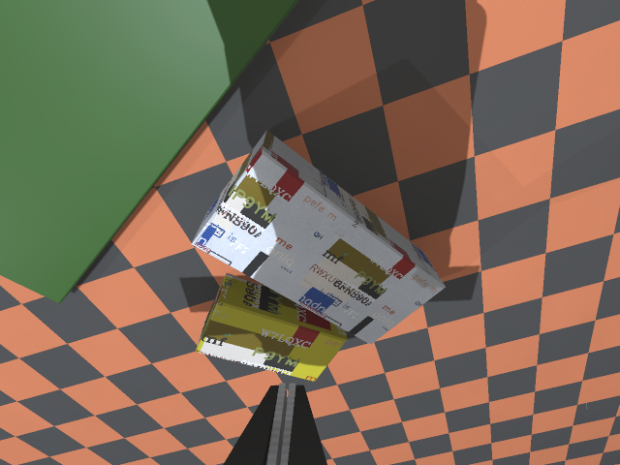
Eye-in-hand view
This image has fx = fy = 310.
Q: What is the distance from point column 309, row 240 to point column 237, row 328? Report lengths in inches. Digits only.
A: 2
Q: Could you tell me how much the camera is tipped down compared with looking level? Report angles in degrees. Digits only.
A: 59
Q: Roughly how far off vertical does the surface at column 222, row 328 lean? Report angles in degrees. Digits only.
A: 90
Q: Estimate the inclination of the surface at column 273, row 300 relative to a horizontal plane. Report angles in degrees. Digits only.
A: 90
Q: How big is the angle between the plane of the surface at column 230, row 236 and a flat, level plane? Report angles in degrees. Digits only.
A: 0
